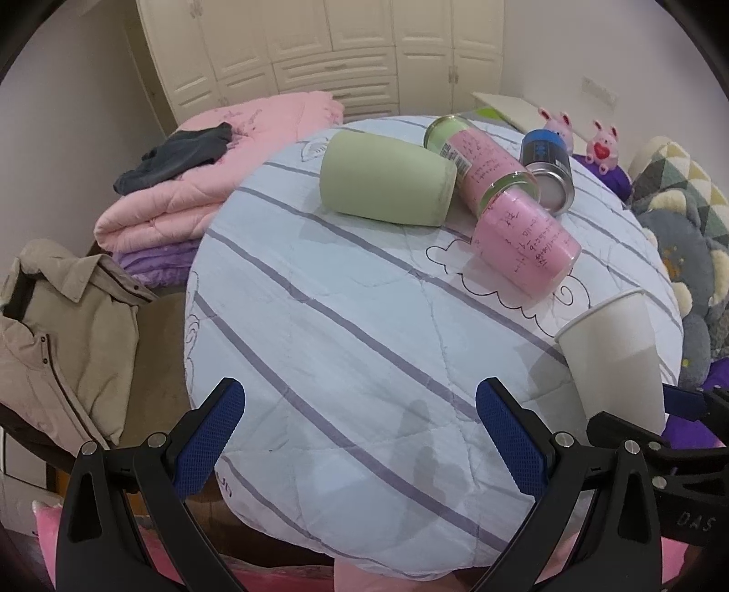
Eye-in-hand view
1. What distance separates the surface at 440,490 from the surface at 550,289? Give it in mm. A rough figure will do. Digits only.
147
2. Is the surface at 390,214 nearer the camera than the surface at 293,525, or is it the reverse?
surface at 293,525
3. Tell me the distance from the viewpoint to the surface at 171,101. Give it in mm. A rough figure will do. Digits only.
1250
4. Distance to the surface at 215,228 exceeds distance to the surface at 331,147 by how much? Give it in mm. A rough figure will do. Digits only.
72
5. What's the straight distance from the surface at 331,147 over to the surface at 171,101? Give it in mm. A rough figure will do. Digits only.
2083
